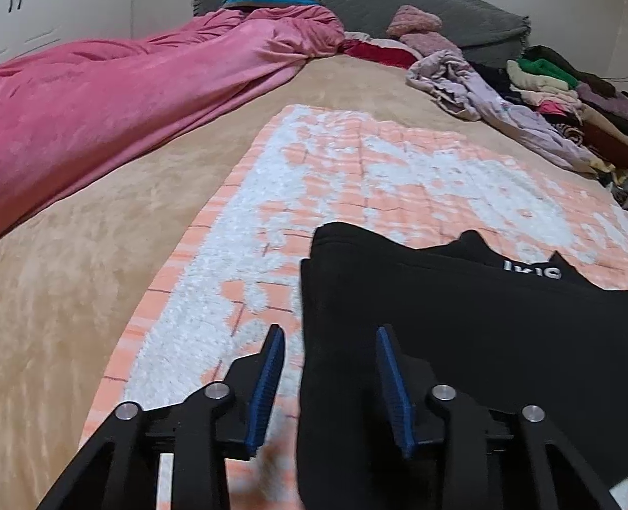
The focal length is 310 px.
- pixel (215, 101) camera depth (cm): 48.4
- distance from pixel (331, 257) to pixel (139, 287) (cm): 14.9
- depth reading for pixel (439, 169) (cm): 40.9
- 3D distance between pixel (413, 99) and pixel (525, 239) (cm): 61.0
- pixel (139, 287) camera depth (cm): 20.9
